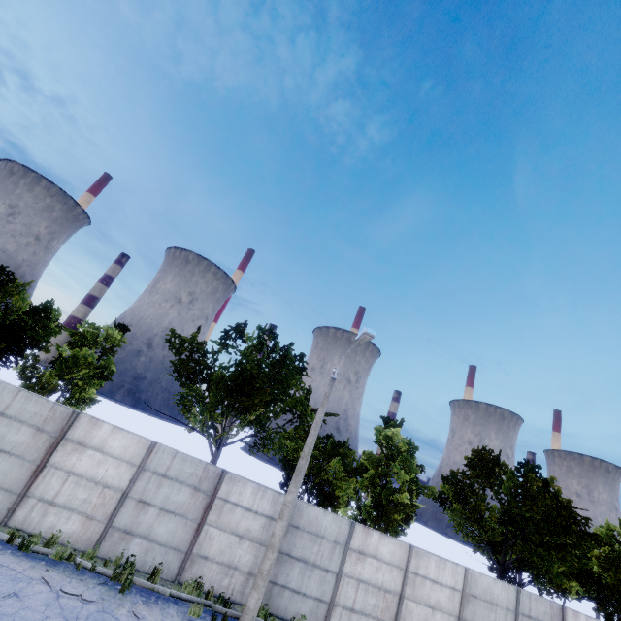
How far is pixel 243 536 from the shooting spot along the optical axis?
38.3 feet

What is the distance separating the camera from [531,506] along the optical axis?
54.2 ft

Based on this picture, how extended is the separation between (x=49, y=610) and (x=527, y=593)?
18765 mm

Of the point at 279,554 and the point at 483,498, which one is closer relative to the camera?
the point at 279,554

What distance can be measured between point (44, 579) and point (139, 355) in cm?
7718

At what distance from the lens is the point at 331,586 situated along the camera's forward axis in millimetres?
12047

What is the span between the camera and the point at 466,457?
70.8ft

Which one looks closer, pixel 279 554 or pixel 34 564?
pixel 34 564

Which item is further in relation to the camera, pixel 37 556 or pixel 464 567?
pixel 464 567

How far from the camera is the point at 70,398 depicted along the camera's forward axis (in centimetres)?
1525

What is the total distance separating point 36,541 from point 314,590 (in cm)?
953

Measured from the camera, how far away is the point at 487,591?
13758 millimetres

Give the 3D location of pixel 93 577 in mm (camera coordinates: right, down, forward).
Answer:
(-6471, 7977, 9266)

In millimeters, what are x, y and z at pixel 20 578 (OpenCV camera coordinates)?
(-7514, 6960, 8055)

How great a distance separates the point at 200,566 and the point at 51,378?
11288mm

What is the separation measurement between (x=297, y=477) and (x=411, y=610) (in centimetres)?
764

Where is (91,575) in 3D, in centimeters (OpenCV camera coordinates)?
(-656, 796, 931)

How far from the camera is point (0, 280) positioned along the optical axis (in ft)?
53.8

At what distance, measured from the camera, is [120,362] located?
74062 millimetres

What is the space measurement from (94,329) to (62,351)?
2.18 m

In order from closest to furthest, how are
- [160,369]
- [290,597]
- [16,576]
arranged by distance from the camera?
[16,576], [290,597], [160,369]

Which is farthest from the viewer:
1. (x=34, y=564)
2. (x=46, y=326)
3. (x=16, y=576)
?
(x=46, y=326)

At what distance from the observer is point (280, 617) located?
11.3 m
